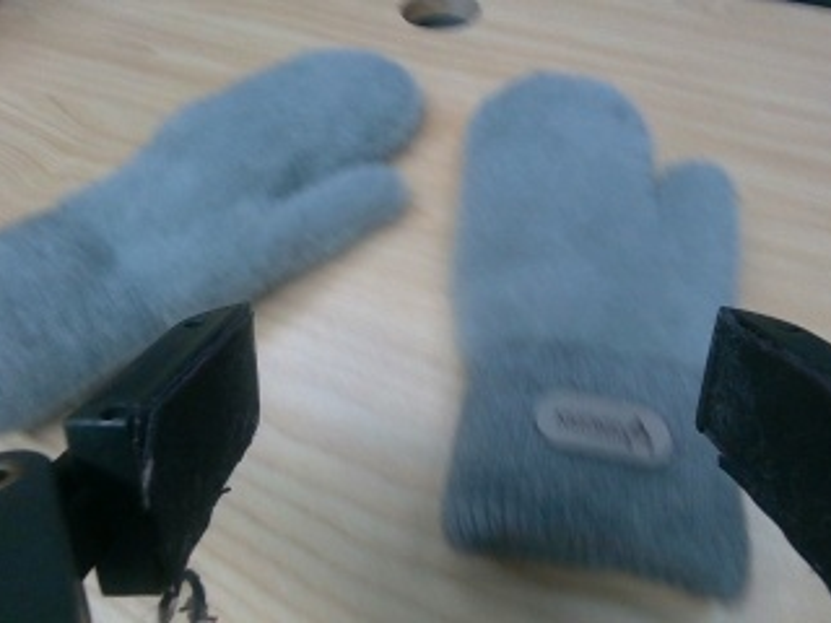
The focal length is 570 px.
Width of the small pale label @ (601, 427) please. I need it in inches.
0.6in
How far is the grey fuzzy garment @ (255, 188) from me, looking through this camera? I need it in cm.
22.3cm
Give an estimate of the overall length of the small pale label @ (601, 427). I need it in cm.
3.8cm
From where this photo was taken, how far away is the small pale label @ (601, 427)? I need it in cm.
15.8cm
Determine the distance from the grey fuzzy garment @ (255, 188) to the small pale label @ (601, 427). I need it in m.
0.156m
